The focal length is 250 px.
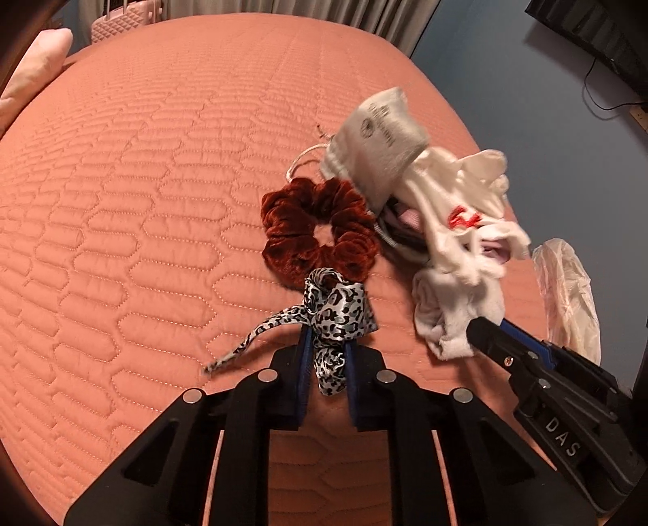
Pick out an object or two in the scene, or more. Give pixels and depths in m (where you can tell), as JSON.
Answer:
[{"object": "leopard-print ribbon scrunchie", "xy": [338, 310], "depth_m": 0.109}, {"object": "grey drawstring pouch", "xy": [381, 138], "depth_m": 0.131}, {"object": "dark red velvet scrunchie", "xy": [316, 233]}, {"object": "salmon quilted bed", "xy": [142, 182], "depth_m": 0.154}]

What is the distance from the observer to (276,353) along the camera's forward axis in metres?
0.092

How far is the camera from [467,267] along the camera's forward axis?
11.4 cm

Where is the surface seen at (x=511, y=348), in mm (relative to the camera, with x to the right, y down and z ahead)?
(94, 43, 97)

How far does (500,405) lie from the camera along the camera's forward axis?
14.9 cm

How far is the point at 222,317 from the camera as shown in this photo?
0.133 m

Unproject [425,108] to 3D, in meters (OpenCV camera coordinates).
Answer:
(0.165, -0.265, 0.341)

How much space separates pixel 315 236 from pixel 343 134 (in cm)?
7.5

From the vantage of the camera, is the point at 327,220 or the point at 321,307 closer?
the point at 321,307

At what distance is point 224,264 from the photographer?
14.6 cm

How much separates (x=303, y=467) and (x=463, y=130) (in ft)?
1.677

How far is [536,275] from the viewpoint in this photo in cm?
24.0

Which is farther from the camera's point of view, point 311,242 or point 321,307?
point 311,242

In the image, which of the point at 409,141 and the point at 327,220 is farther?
the point at 327,220

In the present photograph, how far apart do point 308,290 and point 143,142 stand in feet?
0.721

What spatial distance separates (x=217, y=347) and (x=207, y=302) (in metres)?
0.028

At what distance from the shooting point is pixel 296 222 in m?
0.147

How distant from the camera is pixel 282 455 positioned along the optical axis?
106 millimetres
